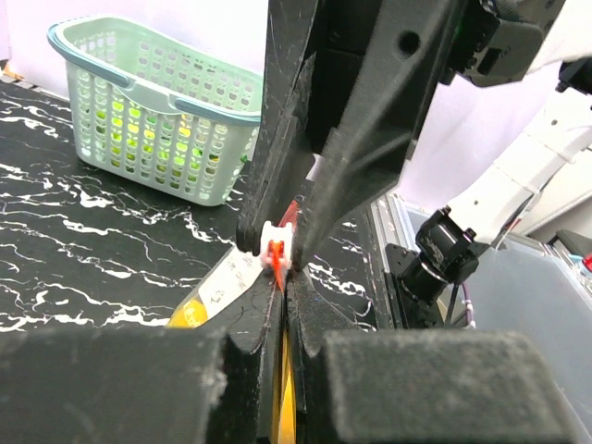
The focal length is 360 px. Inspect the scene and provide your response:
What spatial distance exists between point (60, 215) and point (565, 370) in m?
0.773

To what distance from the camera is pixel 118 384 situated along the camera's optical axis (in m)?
0.031

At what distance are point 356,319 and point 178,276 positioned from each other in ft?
0.790

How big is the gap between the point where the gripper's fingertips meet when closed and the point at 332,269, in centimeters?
41.1

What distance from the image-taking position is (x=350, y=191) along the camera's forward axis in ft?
0.459

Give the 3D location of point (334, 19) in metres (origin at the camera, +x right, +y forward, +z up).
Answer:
(0.018, 0.145, 0.082)

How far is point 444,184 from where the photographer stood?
31.02 inches

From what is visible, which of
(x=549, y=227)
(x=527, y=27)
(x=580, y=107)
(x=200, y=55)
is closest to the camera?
(x=527, y=27)

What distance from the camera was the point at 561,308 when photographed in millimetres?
713

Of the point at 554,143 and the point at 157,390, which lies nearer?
the point at 157,390

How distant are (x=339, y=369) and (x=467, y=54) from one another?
0.244 m

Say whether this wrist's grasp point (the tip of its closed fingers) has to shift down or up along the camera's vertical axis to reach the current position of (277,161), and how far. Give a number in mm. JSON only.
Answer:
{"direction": "up", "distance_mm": 40}

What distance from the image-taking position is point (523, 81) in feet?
2.124

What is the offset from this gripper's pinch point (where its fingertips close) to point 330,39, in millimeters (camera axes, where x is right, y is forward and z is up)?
(19, 1, 96)

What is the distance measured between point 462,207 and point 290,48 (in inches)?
16.56

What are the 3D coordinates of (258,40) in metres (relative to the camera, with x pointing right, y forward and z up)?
(-0.054, 0.632, 0.323)

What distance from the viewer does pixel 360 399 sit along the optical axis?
0.098 ft

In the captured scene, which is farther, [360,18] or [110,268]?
[110,268]

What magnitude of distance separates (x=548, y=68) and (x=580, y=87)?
31.7 centimetres

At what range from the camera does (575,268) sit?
85.6 centimetres

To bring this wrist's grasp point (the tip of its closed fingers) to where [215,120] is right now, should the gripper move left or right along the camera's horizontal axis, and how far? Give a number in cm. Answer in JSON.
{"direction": "left", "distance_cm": 8.7}

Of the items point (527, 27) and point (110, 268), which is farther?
point (110, 268)

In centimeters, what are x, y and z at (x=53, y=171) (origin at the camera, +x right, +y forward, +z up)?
(-32.7, 49.5, 7.3)

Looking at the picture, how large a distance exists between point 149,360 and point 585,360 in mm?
814

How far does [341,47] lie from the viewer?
151 millimetres

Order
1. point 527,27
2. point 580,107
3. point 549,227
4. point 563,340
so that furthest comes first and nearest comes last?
point 549,227, point 563,340, point 580,107, point 527,27

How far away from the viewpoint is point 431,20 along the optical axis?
0.376 ft
